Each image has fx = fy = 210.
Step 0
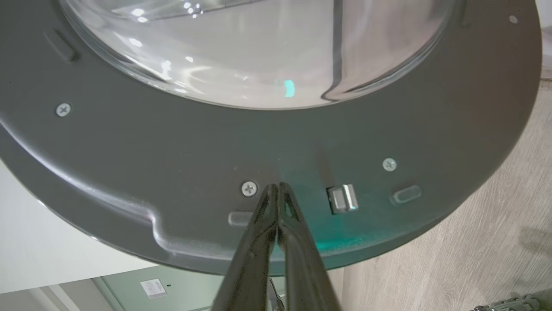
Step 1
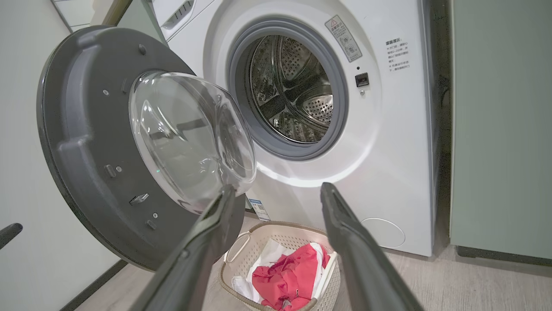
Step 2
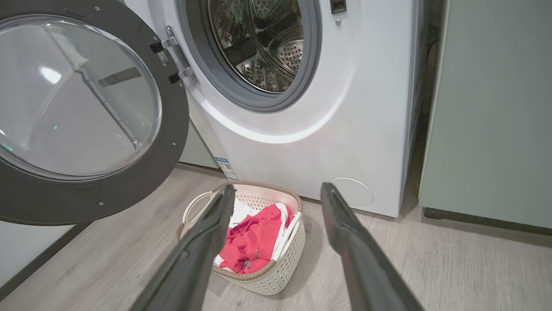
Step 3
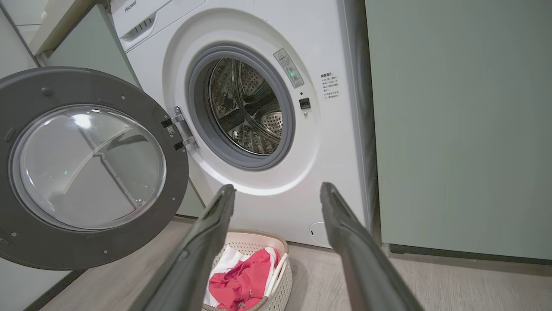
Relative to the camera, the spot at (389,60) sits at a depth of 346 millimetres.
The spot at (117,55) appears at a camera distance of 611 millimetres.
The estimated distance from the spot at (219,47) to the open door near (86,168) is 417 millimetres.
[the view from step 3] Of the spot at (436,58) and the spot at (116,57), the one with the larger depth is the spot at (116,57).
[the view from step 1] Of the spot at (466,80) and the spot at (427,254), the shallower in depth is the spot at (466,80).
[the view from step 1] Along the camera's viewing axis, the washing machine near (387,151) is 415 millimetres out.
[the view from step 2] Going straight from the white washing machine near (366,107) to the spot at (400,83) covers 64 millimetres.
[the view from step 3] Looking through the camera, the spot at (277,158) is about 575 millimetres away.
